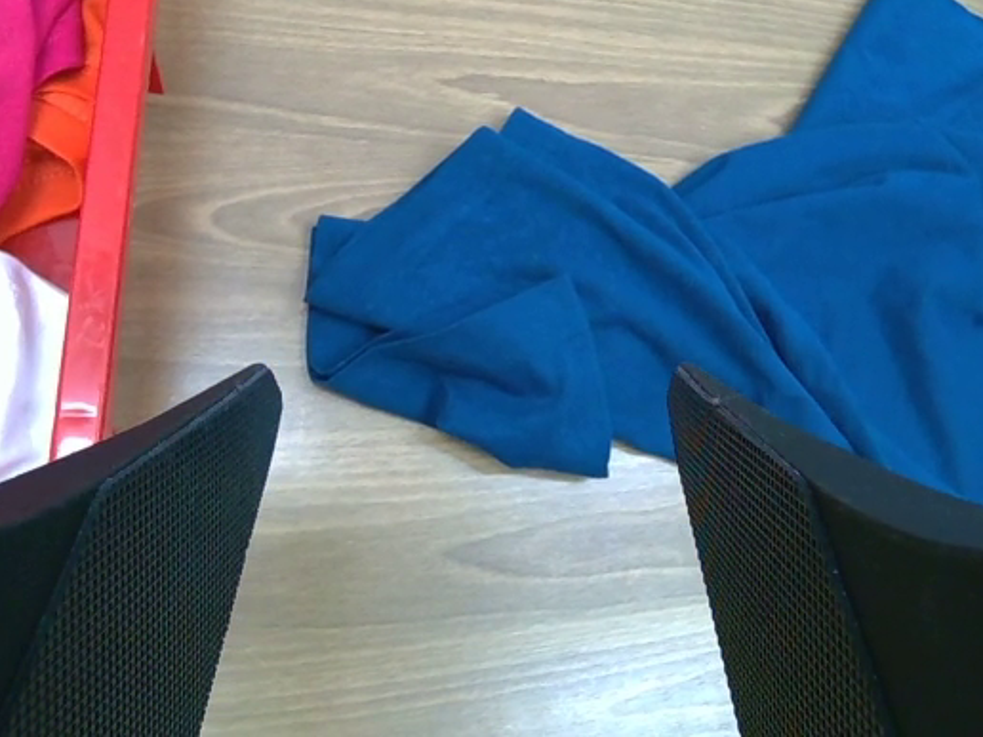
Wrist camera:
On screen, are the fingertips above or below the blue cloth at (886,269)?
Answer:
below
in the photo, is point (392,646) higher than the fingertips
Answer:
no
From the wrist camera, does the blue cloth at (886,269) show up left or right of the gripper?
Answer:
right
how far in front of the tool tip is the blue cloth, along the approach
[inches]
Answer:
7.2
